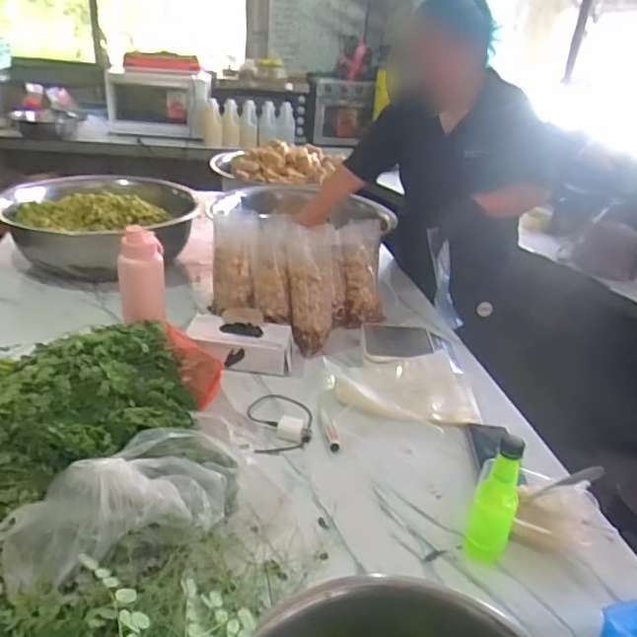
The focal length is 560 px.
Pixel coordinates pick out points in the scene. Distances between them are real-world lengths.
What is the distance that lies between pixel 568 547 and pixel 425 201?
1053 mm

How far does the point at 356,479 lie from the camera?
921 mm

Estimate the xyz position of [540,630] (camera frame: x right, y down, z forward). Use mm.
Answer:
(283, 397, 710)

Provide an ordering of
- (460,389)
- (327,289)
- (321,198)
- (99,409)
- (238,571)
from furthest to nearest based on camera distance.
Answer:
(321,198)
(327,289)
(460,389)
(99,409)
(238,571)

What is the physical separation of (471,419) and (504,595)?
0.368 meters

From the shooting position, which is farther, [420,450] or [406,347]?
[406,347]

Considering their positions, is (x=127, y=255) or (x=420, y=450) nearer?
(x=420, y=450)

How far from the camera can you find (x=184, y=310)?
4.714ft

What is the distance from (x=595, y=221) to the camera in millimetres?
1887

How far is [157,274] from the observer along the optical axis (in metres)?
1.154

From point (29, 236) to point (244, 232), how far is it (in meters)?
0.653

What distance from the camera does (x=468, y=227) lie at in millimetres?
1539

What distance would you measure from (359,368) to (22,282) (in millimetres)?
933

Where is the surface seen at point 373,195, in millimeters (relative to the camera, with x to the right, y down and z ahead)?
(170, -382, 1739)

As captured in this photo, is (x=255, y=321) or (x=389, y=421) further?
(x=255, y=321)

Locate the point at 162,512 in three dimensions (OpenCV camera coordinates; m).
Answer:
(-0.194, 0.241, 0.695)

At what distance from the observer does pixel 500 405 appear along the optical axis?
3.609 ft

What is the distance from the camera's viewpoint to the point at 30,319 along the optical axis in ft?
4.226

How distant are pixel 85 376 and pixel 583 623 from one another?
0.800 metres

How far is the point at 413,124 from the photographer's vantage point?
1.522m

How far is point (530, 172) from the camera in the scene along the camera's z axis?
53.83 inches

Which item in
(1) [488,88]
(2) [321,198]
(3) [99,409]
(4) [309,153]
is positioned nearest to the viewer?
(3) [99,409]

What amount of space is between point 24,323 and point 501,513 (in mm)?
1081
